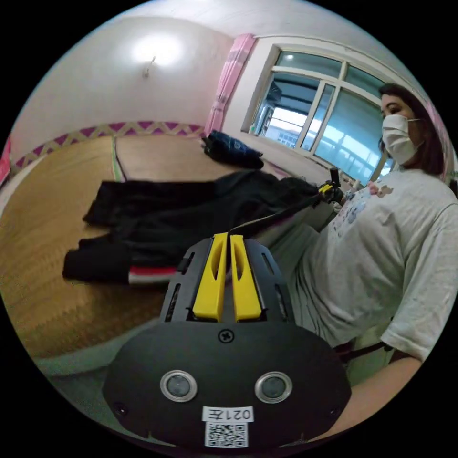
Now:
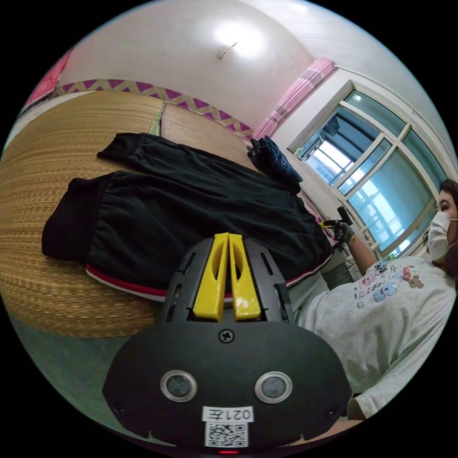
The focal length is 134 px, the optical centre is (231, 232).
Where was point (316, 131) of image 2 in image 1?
[261, 103]
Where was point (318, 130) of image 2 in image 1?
[263, 101]
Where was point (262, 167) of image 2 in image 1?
[222, 159]
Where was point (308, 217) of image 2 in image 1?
[276, 184]
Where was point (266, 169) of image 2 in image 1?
[226, 159]
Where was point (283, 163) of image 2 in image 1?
[237, 147]
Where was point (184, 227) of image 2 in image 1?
[167, 230]
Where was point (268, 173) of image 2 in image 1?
[228, 162]
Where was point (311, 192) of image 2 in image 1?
[278, 161]
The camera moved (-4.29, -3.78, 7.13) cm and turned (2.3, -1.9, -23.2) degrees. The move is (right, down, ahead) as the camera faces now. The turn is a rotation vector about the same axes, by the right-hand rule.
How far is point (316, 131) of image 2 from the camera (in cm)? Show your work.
Match in image 1: (261, 103)
Lens distortion: too large to triangulate
Estimated depth ≈ 140.0 cm
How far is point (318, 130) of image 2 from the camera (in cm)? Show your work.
Match in image 1: (263, 101)
Lens distortion: too large to triangulate
Estimated depth ≈ 138.4 cm
